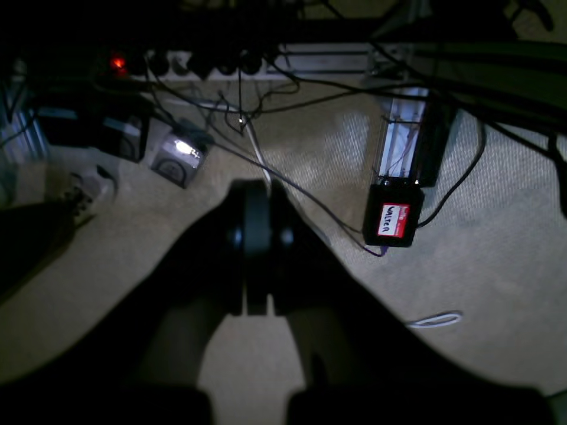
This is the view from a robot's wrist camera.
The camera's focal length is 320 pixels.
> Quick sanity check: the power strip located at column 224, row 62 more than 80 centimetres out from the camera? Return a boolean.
false
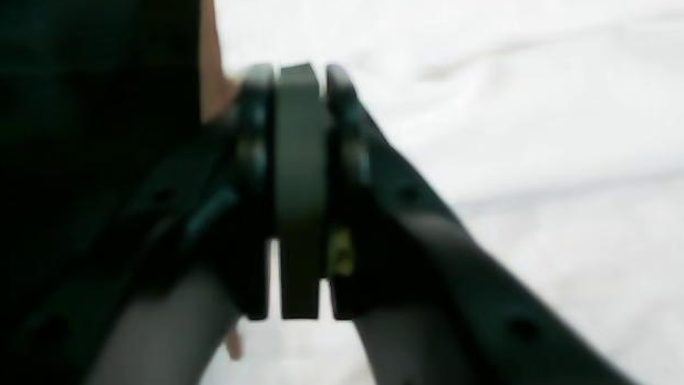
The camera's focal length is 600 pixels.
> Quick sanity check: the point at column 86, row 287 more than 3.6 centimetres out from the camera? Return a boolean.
true
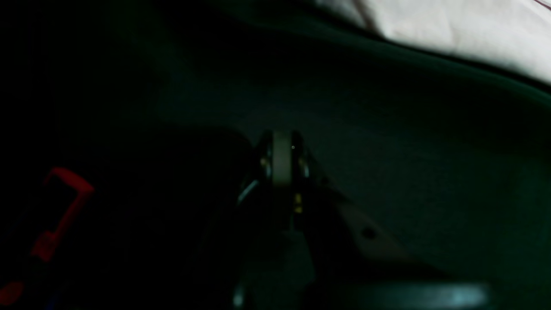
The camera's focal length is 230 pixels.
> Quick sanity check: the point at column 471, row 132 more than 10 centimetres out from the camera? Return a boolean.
true
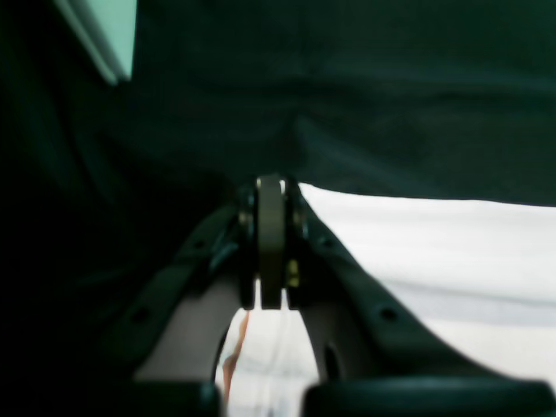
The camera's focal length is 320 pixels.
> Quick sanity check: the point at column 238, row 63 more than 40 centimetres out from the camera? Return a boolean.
false
